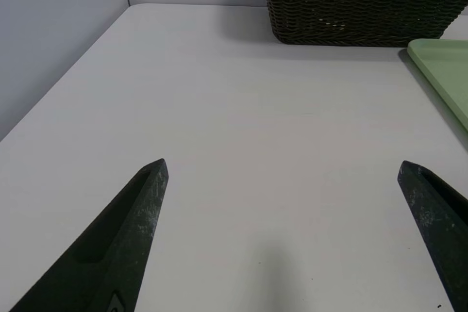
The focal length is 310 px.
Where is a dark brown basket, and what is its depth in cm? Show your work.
Pixel: (310, 22)
Opposite edges: (271, 23), (450, 23)
Span in pixels = 450 − 271 = 179 px
Physical span ≈ 23.9 cm
Depth = focal length × physical span ÷ span in pixels = 310 × 23.9 ÷ 179 = 41.4 cm
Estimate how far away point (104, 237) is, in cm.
8.0
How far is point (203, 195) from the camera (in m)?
0.232
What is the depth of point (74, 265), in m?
0.072
